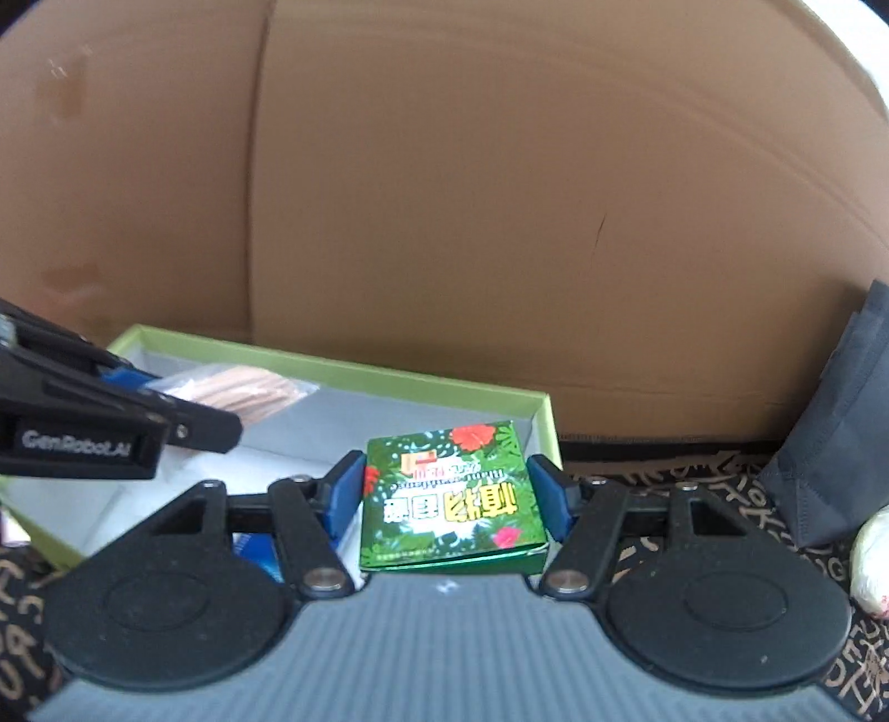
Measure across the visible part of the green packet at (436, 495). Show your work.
Physical size ≈ 4.7 cm
Endpoints: (364, 494), (535, 498)
Apparent size = √((535 - 364)² + (498 - 494)²) = 171 px
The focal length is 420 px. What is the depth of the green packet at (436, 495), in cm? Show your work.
Depth = focal length · physical size / apparent size = 420 · 4.7 / 171 = 11.5 cm
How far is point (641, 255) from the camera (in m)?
0.224
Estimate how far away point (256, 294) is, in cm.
21.0
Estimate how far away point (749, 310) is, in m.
0.252
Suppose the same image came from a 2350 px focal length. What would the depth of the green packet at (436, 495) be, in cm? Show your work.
Depth = focal length · physical size / apparent size = 2350 · 4.7 / 171 = 64.6 cm
